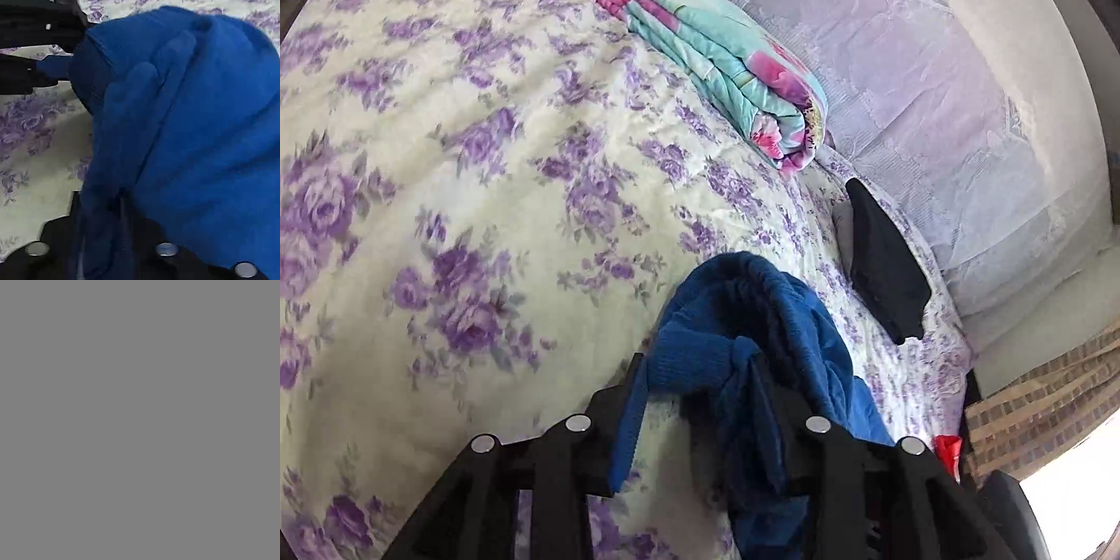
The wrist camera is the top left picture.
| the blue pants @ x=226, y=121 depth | 11.6 cm |
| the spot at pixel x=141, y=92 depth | 11.6 cm |
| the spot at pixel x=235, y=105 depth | 11.7 cm |
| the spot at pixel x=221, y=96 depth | 11.7 cm |
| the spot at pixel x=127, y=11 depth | 29.7 cm |
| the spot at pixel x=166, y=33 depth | 13.8 cm |
